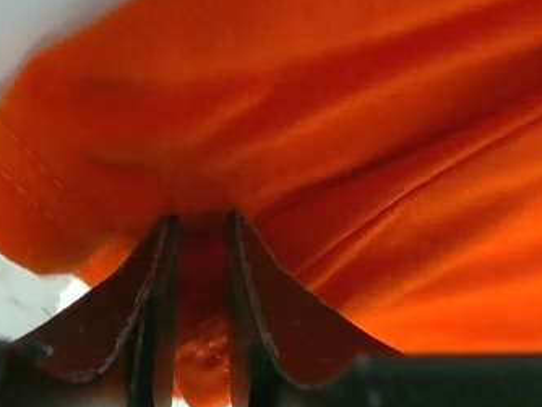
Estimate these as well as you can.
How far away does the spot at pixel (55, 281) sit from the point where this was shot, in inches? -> 6.3 in.
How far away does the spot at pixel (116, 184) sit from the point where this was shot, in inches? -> 5.3 in.
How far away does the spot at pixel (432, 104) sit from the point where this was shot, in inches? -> 5.4 in.
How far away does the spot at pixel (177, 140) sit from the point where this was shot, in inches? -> 5.1 in.
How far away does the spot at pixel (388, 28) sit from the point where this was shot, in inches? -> 4.9 in.
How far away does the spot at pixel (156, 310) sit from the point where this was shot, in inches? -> 3.7 in.
